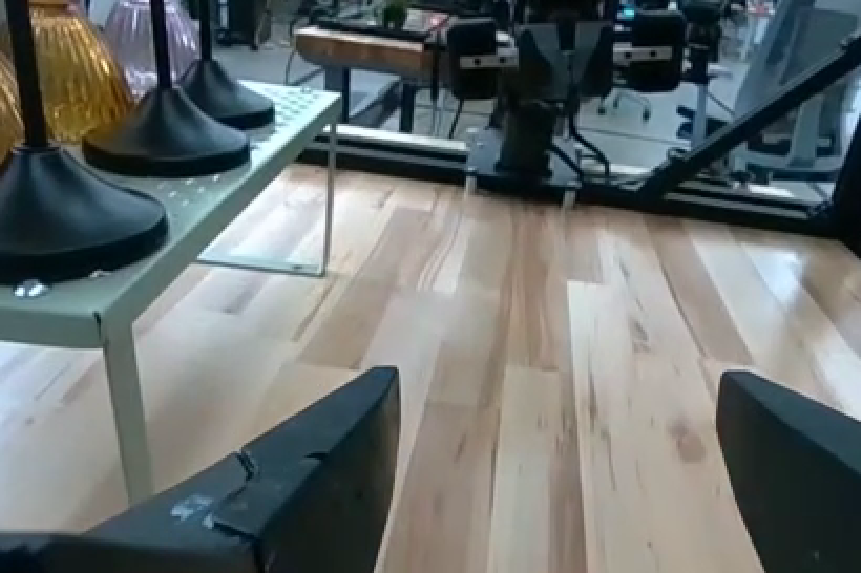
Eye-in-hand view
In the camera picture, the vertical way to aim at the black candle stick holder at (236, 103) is up.
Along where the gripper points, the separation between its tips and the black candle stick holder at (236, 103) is 27.0 cm.
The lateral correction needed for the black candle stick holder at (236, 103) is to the left.
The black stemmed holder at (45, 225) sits 17.1 cm from the gripper's fingertips.
